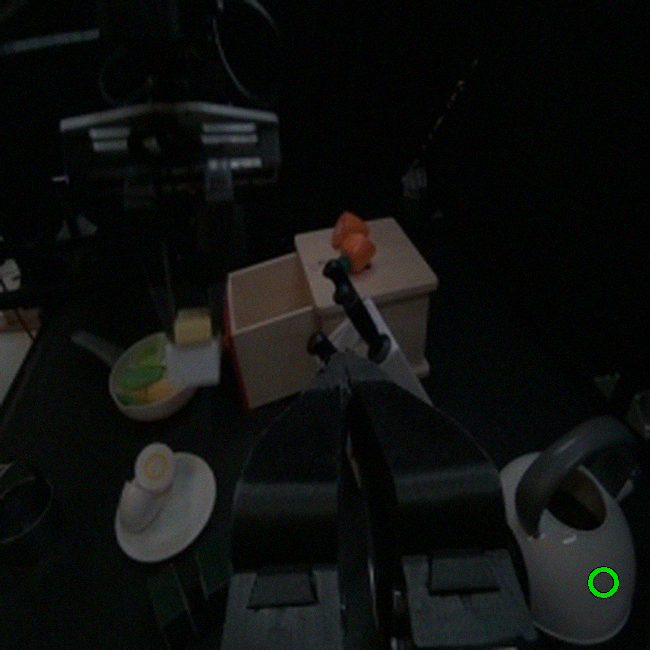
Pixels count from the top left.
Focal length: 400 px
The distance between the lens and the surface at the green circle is 32.3 cm.
